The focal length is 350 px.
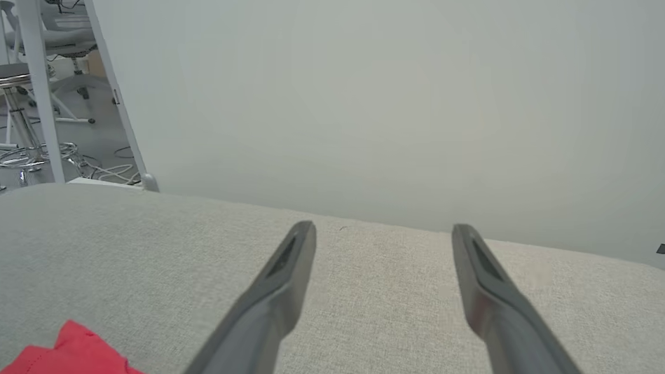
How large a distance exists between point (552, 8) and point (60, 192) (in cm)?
80.5

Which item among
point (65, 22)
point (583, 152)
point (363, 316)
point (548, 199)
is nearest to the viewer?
point (363, 316)

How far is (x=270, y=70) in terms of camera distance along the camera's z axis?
26.43 inches

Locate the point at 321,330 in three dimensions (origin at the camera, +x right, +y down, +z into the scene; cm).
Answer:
(-1.0, 13.1, 31.2)

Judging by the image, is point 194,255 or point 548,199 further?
point 548,199

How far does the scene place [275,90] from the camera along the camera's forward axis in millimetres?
688

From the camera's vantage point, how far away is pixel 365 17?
0.56m

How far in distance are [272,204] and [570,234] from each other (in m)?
0.62

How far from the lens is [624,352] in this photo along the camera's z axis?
0.27 meters

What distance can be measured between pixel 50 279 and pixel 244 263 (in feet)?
0.68

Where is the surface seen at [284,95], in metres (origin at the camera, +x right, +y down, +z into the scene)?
(-0.092, -0.175, 0.685)

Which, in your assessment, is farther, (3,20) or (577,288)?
(3,20)

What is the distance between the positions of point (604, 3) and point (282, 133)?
22.51 inches

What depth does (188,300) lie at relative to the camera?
35.3cm

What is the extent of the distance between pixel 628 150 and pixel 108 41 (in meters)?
1.03

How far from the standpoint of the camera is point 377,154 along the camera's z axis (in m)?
0.66

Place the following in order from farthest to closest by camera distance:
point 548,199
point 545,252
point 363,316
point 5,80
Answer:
1. point 5,80
2. point 548,199
3. point 545,252
4. point 363,316

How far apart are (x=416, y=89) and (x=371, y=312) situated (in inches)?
15.43

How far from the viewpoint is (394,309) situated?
1.081 ft

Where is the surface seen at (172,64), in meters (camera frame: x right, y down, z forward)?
(-0.331, -0.255, 0.759)

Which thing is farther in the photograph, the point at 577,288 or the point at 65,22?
the point at 65,22

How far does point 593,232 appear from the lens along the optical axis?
0.56 metres

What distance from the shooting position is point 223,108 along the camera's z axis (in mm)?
758
